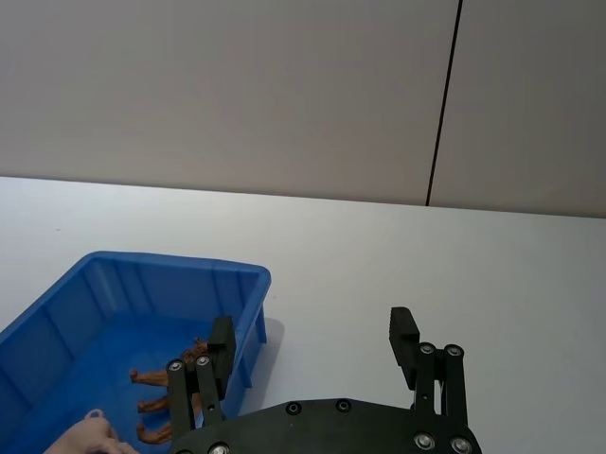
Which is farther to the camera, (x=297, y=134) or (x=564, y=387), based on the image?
(x=297, y=134)

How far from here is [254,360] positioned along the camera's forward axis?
0.320 metres

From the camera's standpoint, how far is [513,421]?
27.8 centimetres

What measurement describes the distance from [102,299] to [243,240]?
6.92 inches

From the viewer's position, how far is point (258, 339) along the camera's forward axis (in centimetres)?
32.6

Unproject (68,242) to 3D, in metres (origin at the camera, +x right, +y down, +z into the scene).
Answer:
(-0.303, 0.020, 0.482)

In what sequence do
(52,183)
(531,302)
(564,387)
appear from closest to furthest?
1. (564,387)
2. (531,302)
3. (52,183)

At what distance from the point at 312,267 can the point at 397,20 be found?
29.6 cm

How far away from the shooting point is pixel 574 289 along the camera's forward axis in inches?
15.20

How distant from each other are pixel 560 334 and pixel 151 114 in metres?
0.562

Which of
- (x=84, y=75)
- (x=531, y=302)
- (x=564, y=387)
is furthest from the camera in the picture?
(x=84, y=75)

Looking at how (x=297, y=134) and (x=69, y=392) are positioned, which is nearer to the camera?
(x=69, y=392)

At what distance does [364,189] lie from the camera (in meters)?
0.541

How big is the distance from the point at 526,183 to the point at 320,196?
0.278m

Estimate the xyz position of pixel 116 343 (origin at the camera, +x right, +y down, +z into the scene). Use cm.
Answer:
(-16.9, 10.7, 34.0)

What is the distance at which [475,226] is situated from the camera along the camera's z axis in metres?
0.480

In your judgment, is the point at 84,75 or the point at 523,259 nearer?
the point at 523,259

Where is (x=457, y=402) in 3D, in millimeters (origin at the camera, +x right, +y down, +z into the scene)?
(55, 62, 131)

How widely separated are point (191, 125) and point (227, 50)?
120 mm

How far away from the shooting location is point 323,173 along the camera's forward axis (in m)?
0.540

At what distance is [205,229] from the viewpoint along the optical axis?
49.8 cm

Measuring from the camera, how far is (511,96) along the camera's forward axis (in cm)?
43.3

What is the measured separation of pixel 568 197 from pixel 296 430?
0.525 m
